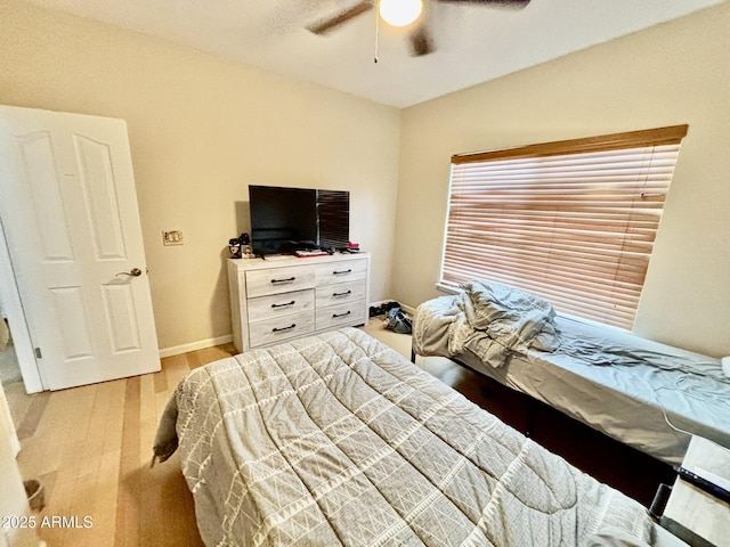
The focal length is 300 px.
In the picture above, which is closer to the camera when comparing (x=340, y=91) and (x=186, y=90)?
(x=186, y=90)

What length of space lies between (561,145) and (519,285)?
1.21 metres

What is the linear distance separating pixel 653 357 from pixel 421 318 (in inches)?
55.2

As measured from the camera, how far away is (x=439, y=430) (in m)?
1.10

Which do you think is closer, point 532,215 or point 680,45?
point 680,45

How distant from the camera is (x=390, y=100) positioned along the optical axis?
3375 mm

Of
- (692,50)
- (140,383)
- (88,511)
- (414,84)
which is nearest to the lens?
(88,511)

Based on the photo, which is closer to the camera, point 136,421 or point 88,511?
point 88,511

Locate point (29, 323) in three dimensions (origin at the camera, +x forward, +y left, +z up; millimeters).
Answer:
(2027, 2304, -340)

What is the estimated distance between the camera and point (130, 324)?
2324 millimetres

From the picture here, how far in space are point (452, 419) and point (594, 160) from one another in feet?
7.42

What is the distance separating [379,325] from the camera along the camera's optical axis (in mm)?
3521

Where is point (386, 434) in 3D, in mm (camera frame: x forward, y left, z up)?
(1073, -77, -586)

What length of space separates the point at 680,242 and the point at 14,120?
4.22 m

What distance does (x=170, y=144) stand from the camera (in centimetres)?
240

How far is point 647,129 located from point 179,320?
389cm

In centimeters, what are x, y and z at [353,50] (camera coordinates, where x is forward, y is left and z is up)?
(229, 9, 173)

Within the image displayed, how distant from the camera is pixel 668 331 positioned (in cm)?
200

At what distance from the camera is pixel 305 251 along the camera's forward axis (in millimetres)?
2998

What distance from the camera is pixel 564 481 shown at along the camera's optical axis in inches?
36.0

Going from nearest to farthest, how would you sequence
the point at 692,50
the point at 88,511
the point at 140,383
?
the point at 88,511 → the point at 692,50 → the point at 140,383

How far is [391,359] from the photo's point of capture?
1.57 meters

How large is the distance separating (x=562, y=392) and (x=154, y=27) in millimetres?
3571
